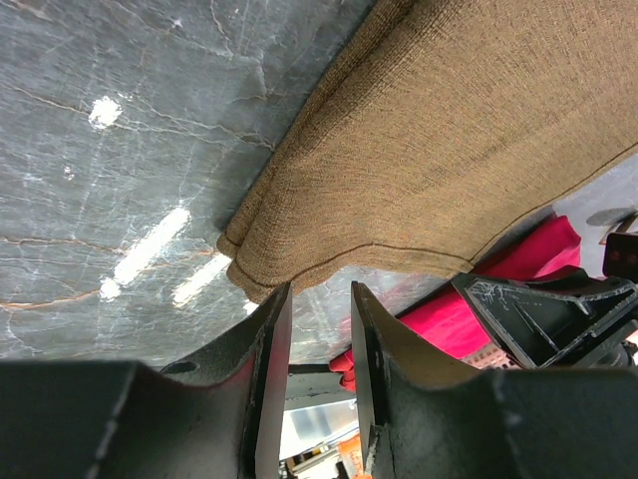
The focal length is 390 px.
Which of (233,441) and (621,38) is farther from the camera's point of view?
(621,38)

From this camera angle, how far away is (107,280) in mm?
177

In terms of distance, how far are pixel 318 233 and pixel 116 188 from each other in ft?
0.29

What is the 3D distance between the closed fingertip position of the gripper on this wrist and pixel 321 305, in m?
0.16

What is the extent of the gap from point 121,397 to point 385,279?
0.28 meters

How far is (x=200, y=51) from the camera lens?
0.11 meters

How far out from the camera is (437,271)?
31.4 cm

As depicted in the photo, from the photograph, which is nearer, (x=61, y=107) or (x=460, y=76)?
(x=61, y=107)

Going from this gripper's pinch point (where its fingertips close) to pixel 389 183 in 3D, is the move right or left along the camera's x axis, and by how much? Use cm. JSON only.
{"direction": "right", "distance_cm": 3.3}

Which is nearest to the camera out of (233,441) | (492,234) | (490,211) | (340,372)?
(233,441)

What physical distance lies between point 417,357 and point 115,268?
146mm

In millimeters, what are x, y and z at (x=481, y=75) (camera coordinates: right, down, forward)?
(63, -66, 155)

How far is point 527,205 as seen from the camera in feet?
0.93

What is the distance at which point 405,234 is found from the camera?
0.25 metres

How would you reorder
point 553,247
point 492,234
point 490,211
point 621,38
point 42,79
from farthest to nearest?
point 553,247
point 492,234
point 490,211
point 621,38
point 42,79

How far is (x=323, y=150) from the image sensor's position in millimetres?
148

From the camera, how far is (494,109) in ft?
0.58

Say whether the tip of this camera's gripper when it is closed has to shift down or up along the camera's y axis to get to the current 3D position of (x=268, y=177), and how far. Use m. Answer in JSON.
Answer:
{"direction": "up", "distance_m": 0.044}

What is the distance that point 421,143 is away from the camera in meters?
0.18

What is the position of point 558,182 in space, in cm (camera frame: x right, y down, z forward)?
(16.5, -4.2, 27.2)

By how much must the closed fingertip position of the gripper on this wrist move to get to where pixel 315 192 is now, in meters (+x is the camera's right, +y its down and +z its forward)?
(-0.002, -0.040, 0.018)

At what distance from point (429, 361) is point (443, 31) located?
10.4 cm

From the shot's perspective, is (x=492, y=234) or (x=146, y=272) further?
(x=492, y=234)

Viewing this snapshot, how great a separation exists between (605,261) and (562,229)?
5.4 cm

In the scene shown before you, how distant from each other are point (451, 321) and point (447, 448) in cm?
37.1

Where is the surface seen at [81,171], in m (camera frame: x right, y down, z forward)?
(-0.080, -0.023, 0.127)

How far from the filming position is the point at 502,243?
0.35 meters
